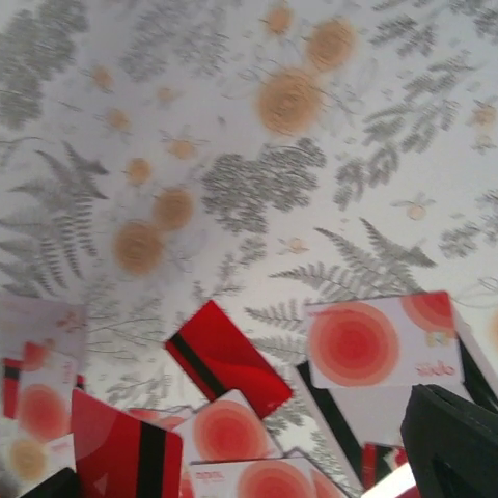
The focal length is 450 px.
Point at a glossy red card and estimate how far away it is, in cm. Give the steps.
Position in the image: (223, 363)
Edge pixels: (186, 322), (267, 414)
Size in the image = √((267 − 186)² + (414 − 322)²) = 123 px
True size ≈ 8.3 cm
Distance from the camera = focal length × true size ÷ size in the image = 450 × 8.3 ÷ 123 = 30.4 cm
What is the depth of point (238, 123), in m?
0.299
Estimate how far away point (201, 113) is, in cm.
30.8
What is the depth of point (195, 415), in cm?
32.0
